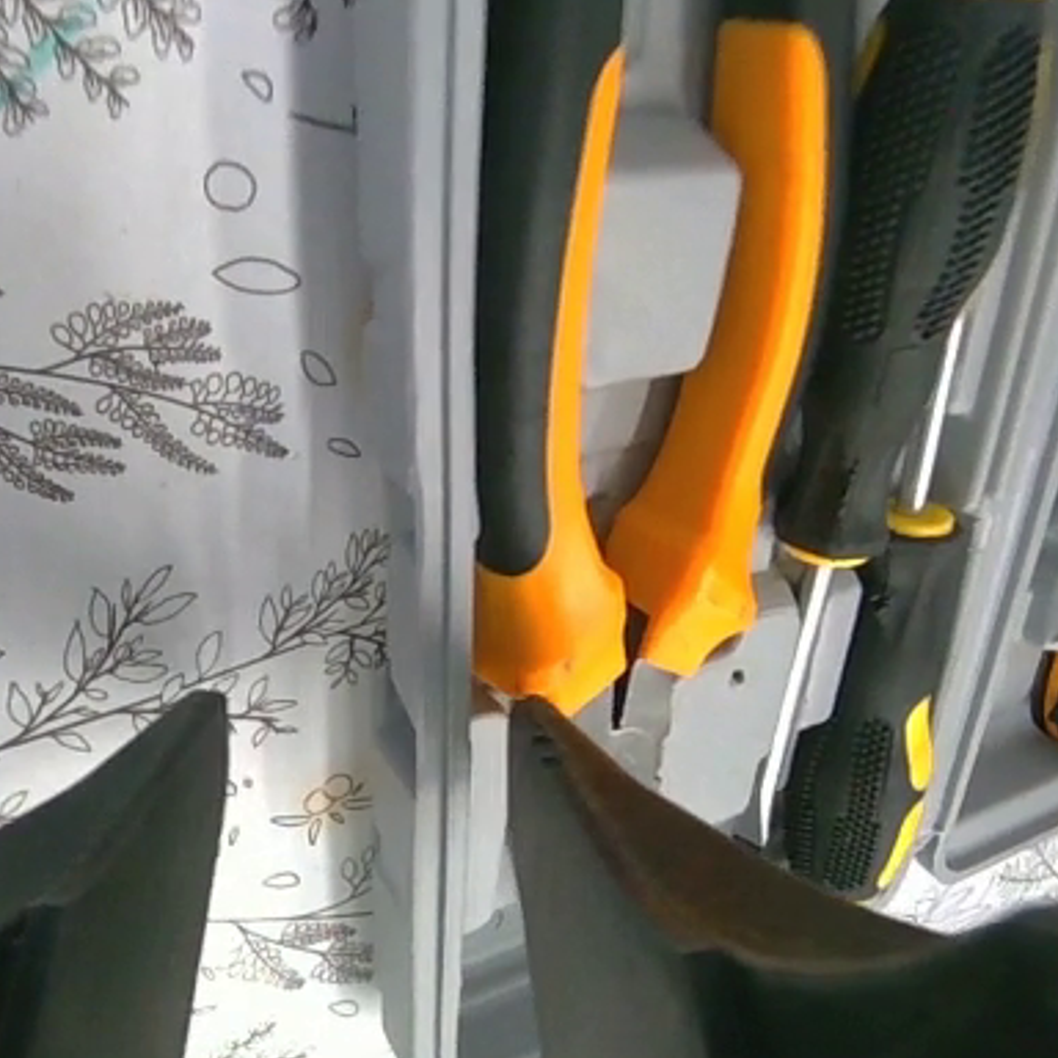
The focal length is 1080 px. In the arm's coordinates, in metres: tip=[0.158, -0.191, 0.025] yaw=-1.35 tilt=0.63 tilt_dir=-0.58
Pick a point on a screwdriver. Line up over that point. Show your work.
Screwdriver: at (954, 48)
Going straight down, the gripper lands at: (313, 666)
Offset right in the picture ~ 0.076 m
Offset up in the picture ~ 0.086 m
Picture right, in the arm's axes = (cos(yaw), sin(yaw)) = (cos(-1.35), sin(-1.35)) = (0.219, -0.976)
Picture up, in the arm's axes = (-sin(yaw), cos(yaw)) = (0.976, 0.219)
Move = offset right * picture right + offset up * picture up = 0.076 * (0.219, -0.976) + 0.086 * (0.976, 0.219) = (0.101, -0.055) m
New position = tip + move = (0.158, -0.191) + (0.101, -0.055) = (0.259, -0.246) m
Length of the move = sqrt(0.101**2 + (-0.055)**2) = 0.115 m
Lined up already (within 0.02 m)? 0.115 >= 0.02, so no
